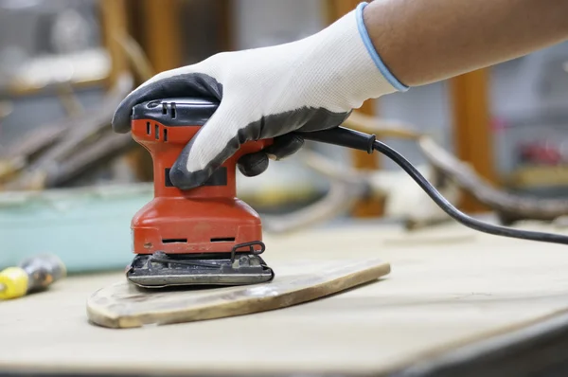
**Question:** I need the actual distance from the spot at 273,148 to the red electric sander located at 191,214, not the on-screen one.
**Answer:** 8.7 cm

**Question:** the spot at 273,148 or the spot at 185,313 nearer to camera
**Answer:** the spot at 185,313

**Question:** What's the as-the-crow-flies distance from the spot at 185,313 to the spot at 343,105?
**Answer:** 21.5 cm

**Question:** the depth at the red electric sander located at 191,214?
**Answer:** 80.6 cm

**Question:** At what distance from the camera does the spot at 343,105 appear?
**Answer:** 81.5 cm

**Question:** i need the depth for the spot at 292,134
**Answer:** 83.6 cm

